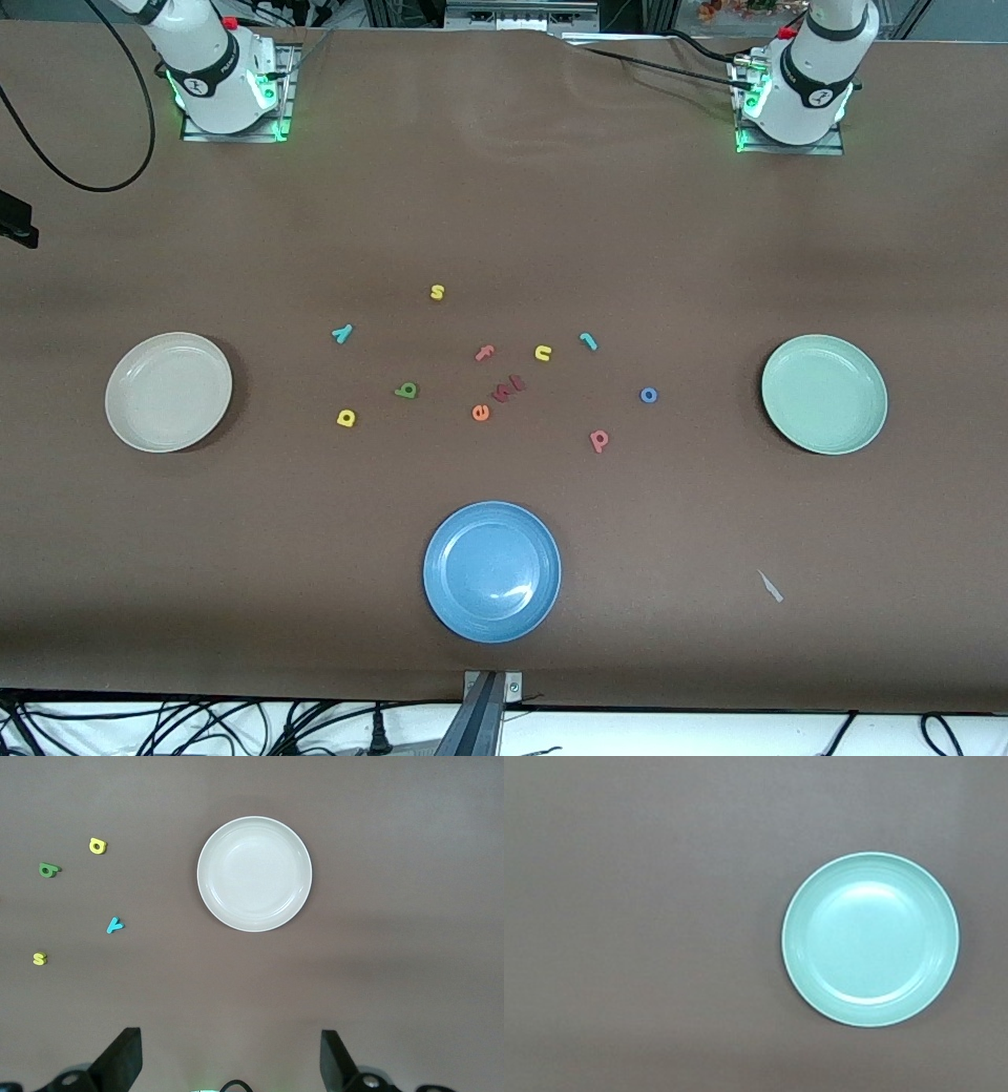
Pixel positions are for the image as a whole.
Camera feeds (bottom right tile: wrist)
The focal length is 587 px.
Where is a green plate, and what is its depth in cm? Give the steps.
Position in the image: (871, 937)
Edges: (780, 940), (959, 940)
Size in pixels = 959 - 780 = 179 px
Actual size ≈ 19.9 cm
Distance = focal length * actual size / size in pixels = 587 * 19.9 / 179 = 65.3 cm
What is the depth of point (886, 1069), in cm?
69.5
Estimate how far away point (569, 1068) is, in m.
0.71
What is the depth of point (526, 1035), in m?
0.71
